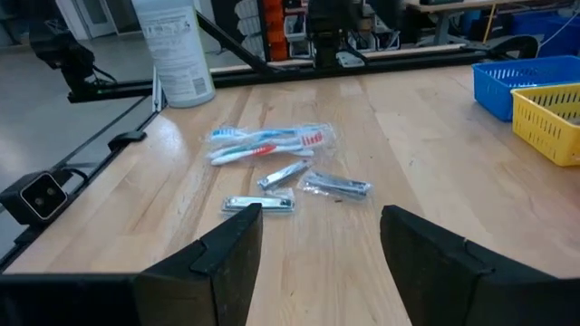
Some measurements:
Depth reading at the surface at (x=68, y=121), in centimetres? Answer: 268.0 cm.
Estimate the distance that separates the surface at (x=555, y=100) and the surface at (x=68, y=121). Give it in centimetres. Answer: roughly 334.5 cm
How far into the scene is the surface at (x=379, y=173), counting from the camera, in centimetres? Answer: Somewhere near 35.0 cm.
